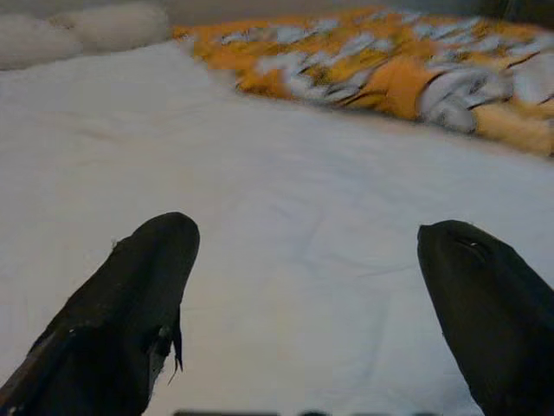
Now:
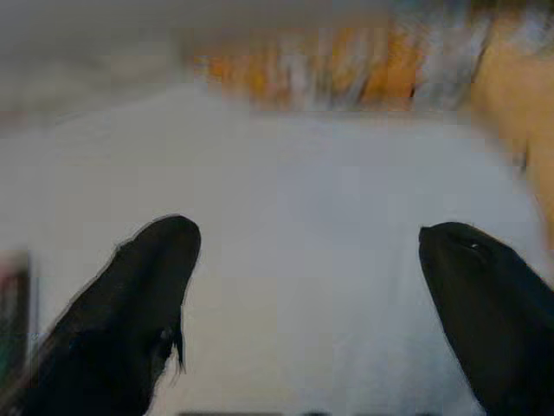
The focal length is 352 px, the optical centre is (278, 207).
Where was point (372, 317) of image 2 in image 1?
[380, 387]
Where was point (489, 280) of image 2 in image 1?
on the gripper
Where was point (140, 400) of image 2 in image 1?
on the gripper
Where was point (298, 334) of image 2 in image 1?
[285, 400]
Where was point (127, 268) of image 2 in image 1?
on the gripper
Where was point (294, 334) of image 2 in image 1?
[280, 400]
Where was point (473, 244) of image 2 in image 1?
on the gripper
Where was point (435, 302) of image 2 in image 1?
on the gripper
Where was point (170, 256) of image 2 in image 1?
on the gripper
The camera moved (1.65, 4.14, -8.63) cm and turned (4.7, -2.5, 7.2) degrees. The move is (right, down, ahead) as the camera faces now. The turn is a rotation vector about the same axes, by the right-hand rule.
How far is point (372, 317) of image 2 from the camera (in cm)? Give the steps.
Same point in image 1: (380, 387)
Lens distortion: small
With the camera's turn undone = (380, 387) rotated by (-4.7, 2.5, -7.2) degrees = (427, 412)
Disparity in y = 412 − 317 = 95 px
Pixels from centre = 412 − 207 = 205 px
Depth = (focal length × move down − pixels from centre × move ahead) ÷ disparity = (352 × 4.14 − 205 × (-8.63)) ÷ 95 = (1457.28 − (-1769.15)) ÷ 95 = 3226.43 ÷ 95 = 34.0 cm
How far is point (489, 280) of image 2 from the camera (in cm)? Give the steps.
Same point in image 1: it moves with the camera, so can't triangulate
Depth ≈ 7.2 cm
